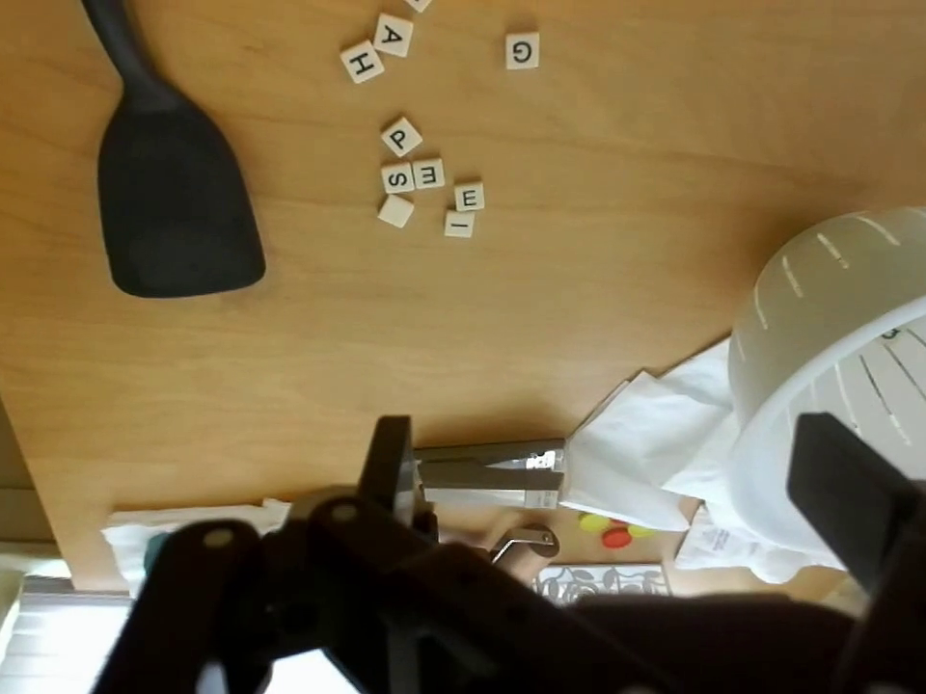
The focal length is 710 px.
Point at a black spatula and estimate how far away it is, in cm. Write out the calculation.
Pixel: (179, 206)
Opposite edges: (98, 155), (222, 134)
Apparent span = √((222 − 98)² + (155 − 134)²) = 126 px
Actual span ≈ 7.2 cm
Distance from the camera = focal length × actual span ÷ apparent span = 710 × 7.2 ÷ 126 = 40.6 cm
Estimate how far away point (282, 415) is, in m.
0.602
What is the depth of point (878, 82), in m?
0.433
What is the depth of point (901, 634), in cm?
7.9
